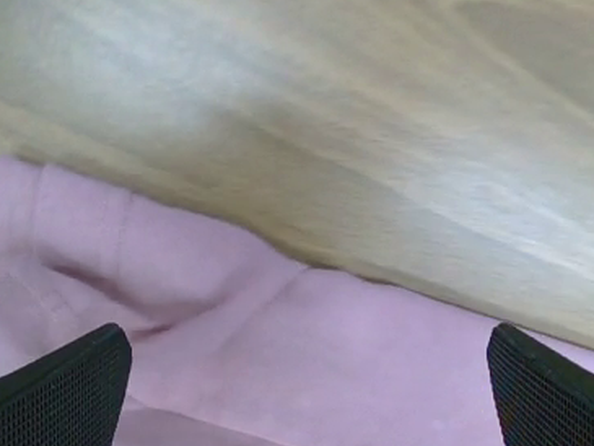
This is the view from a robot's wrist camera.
range to the surface at (x=552, y=404) - 0.103 metres.
sensor-to-surface at (x=30, y=412) distance - 0.103 metres.
camera depth of the surface at (x=65, y=391) - 0.116 metres.
direct distance the surface at (x=65, y=391)–the surface at (x=445, y=116) - 0.153 metres.
the surface at (x=148, y=21) z distance from camera - 0.205 metres.
the surface at (x=342, y=46) to the surface at (x=93, y=12) dist - 0.078 metres.
camera range to the surface at (x=445, y=116) - 0.218 metres.
